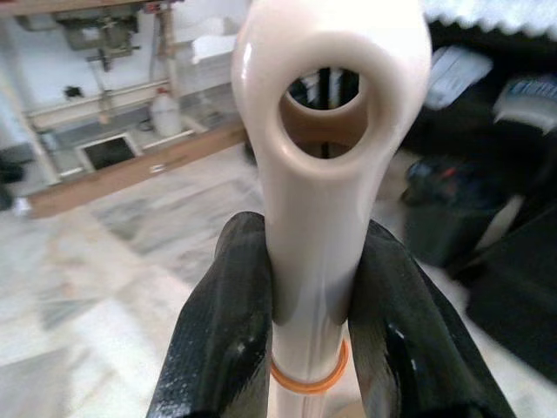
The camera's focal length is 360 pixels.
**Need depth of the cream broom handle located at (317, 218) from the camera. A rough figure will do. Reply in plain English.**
About 6 cm from the camera.

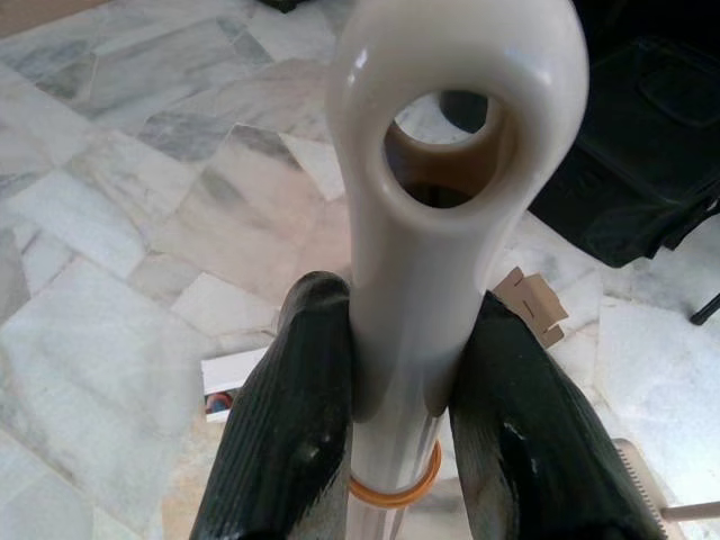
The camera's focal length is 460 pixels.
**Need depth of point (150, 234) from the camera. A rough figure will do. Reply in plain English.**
About 93 cm from the camera.

